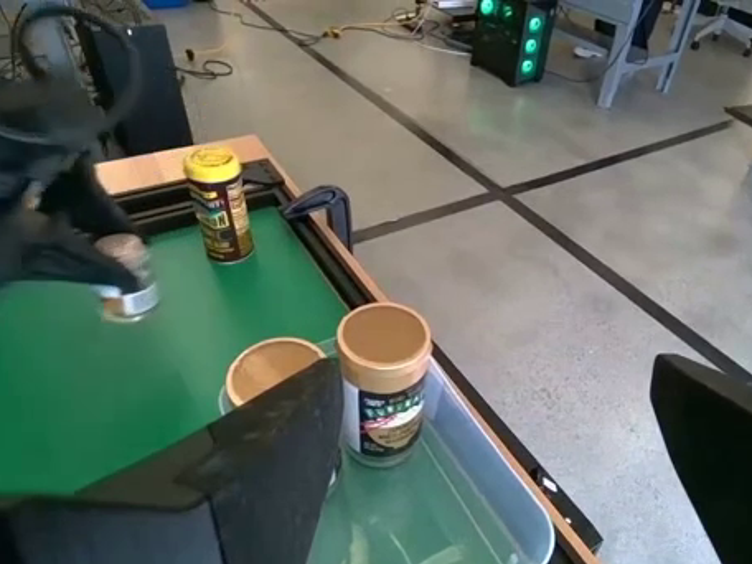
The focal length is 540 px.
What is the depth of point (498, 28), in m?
3.112
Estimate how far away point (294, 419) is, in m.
0.080
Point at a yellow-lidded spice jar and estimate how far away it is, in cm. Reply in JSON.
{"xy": [383, 332], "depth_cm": 33.8}
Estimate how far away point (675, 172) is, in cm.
252.4
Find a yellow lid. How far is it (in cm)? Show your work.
Pixel: (210, 162)
Opposite edges: (183, 164), (239, 164)
Size in the image = 239 − 183 = 56 px
Physical size ≈ 4.9 cm
Distance from the camera = focal length × physical size / size in the image = 540 × 4.9 / 56 = 47.2 cm
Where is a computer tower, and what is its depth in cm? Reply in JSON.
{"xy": [500, 48], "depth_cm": 314.6}
